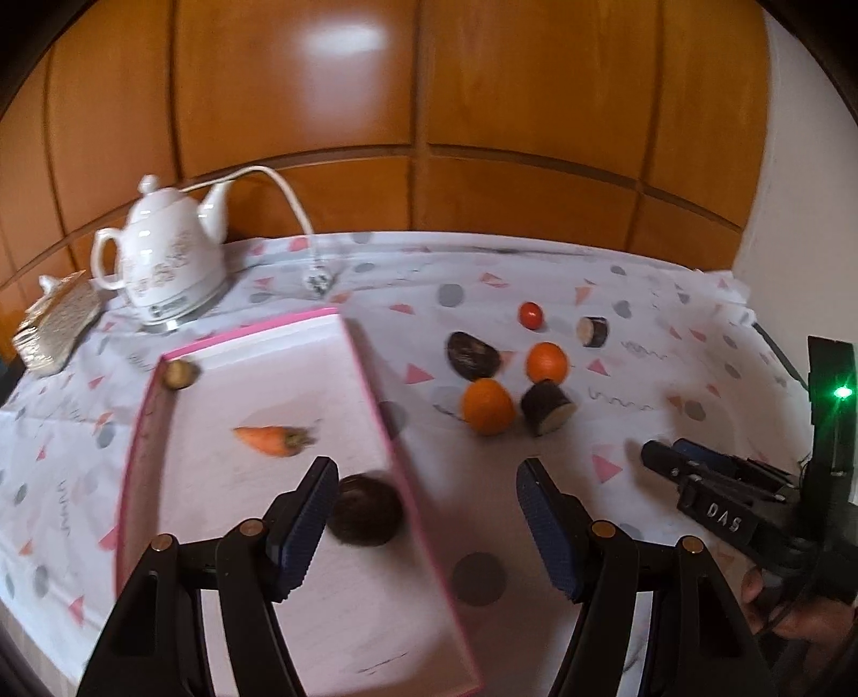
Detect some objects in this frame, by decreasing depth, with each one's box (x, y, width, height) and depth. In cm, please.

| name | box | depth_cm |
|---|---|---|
| red cherry tomato | [519, 302, 25, 28] | 33.2 |
| dark eggplant piece | [576, 317, 33, 31] | 31.2 |
| white electric kettle | [91, 175, 141, 155] | 28.5 |
| orange fruit | [526, 342, 43, 42] | 26.1 |
| dark brown round vegetable | [447, 331, 54, 50] | 26.1 |
| dark brown round vegetable | [520, 379, 56, 57] | 22.1 |
| orange fruit | [461, 378, 54, 58] | 21.6 |
| orange carrot | [233, 426, 81, 31] | 19.4 |
| dark brown round vegetable | [327, 474, 77, 73] | 15.8 |
| white tray | [116, 309, 365, 388] | 13.2 |

